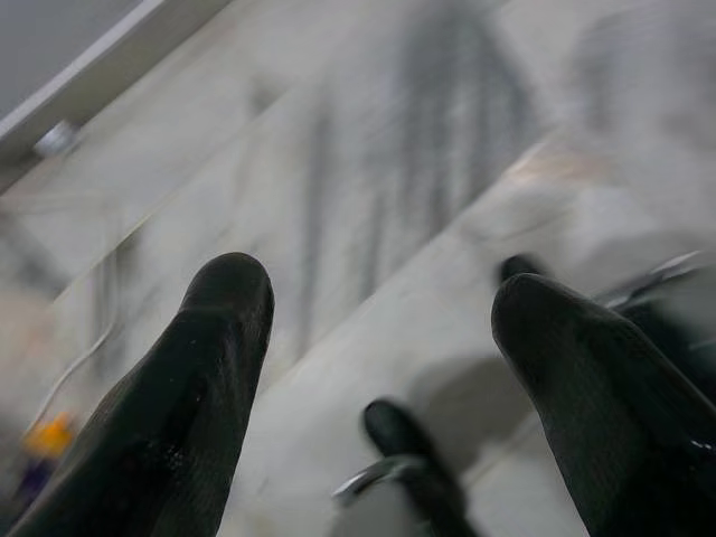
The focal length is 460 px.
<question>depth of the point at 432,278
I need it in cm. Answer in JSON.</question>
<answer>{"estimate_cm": 64.8}</answer>
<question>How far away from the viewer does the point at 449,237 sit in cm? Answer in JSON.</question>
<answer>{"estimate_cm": 65.2}</answer>
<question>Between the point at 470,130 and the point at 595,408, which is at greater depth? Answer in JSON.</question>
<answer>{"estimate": "point at 470,130"}</answer>
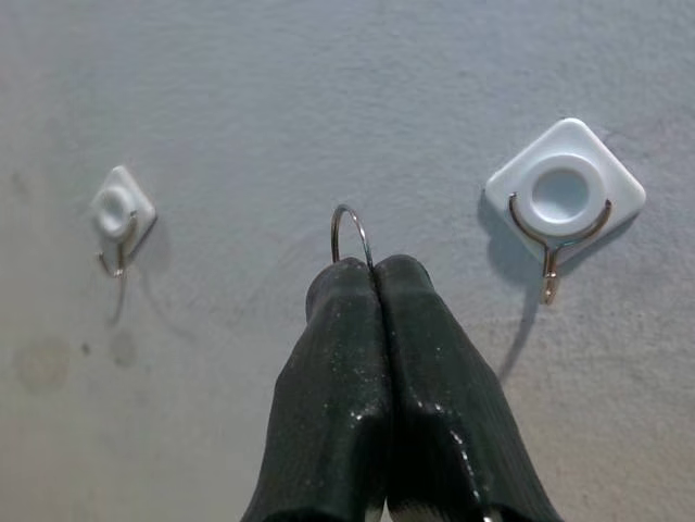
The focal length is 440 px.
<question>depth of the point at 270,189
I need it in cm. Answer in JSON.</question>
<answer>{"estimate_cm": 21.3}</answer>
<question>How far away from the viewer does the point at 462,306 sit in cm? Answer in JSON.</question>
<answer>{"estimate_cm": 17.8}</answer>
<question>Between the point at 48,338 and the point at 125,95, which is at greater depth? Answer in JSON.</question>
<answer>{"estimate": "point at 48,338"}</answer>
